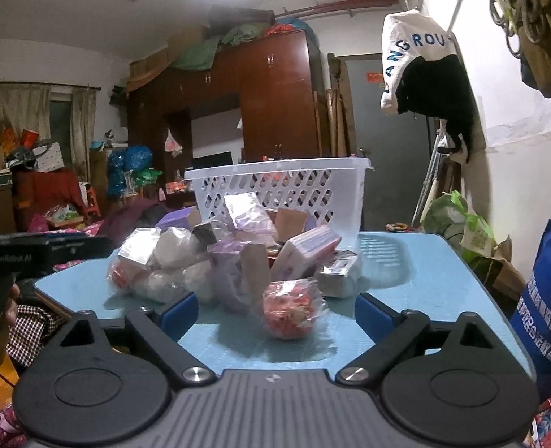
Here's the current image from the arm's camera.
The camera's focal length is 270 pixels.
| depth of point (201, 290) | 0.230m |
| foreground pick, point (166, 37) vs the basket seen at (276, 168) | The basket seen at (276, 168) |
| farther one between point (271, 425) and the table seen at (406, 279) | The table seen at (406, 279) |
| point (321, 134) camera distance | 2.442m |
| nearer item, the red wrapped ball seen at (289, 311) vs point (333, 26) | The red wrapped ball seen at (289, 311) |
| point (476, 94) depth | 0.867m |
| Euclidean the red wrapped ball seen at (289, 311)–the table seen at (406, 279) | 0.155m |
| measured depth of point (484, 253) | 0.717m |
